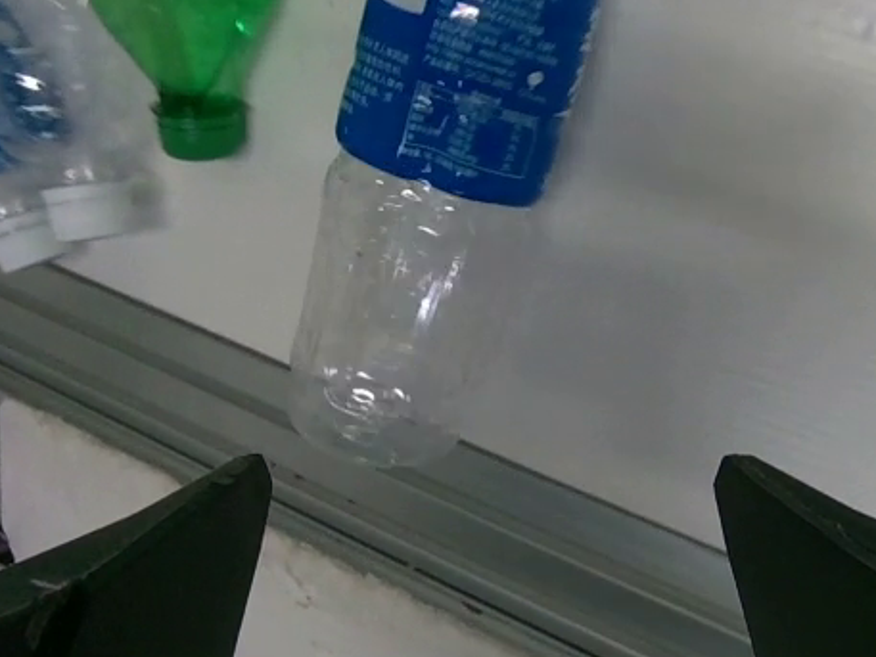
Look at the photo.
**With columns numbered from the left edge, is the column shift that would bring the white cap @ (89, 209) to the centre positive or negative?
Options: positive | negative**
positive

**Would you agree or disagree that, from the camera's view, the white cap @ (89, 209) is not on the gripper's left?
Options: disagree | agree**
disagree

